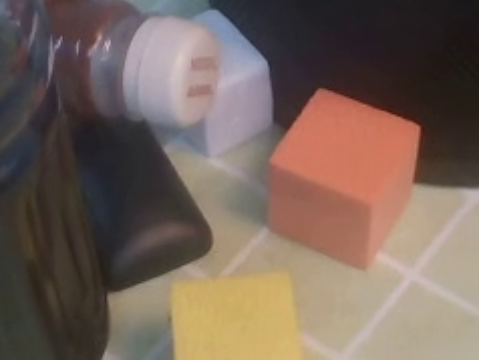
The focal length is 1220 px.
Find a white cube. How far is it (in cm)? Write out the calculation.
Pixel: (238, 117)
Endpoints: (227, 149), (237, 31)
Span in the image = √((237 - 227)² + (149 - 31)²) = 118 px
Real span ≈ 3.9 cm
Distance from the camera = focal length · real span / span in the image = 1220 · 3.9 / 118 = 40.3 cm
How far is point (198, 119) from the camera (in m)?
0.38
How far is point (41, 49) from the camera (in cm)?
27.3
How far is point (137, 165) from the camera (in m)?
0.38
